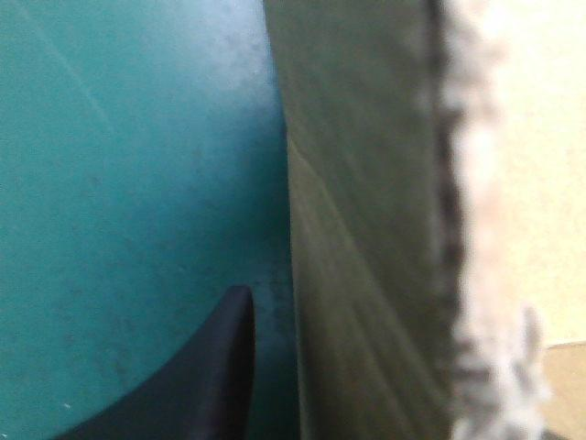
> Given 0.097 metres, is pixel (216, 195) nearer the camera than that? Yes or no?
No.
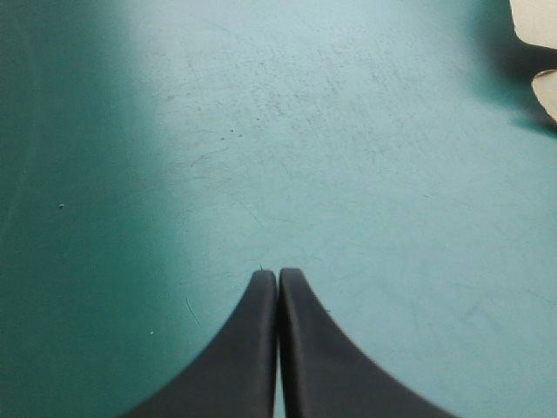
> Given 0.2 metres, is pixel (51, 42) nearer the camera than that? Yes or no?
No.
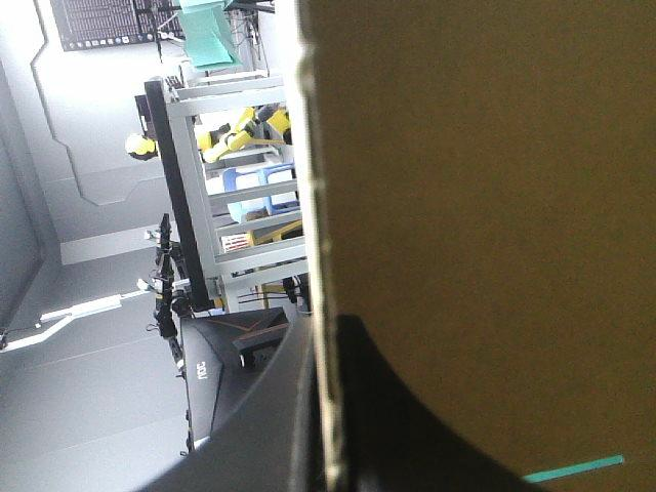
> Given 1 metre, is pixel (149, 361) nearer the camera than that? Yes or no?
No.
